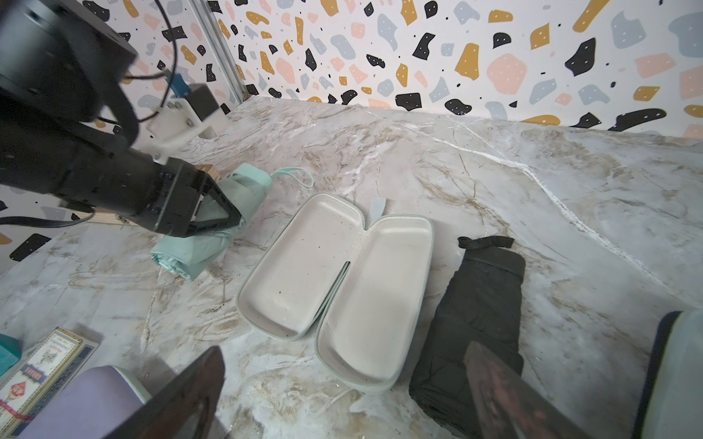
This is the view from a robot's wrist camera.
range to the black umbrella @ (x=479, y=311) from gripper tips (inches): 6.2
forward TCP travel left to the open mint sleeve @ (x=297, y=274) (inches): 6.8
hand lateral shift for the open mint sleeve @ (x=297, y=274) (inches; positive means right): -2.4
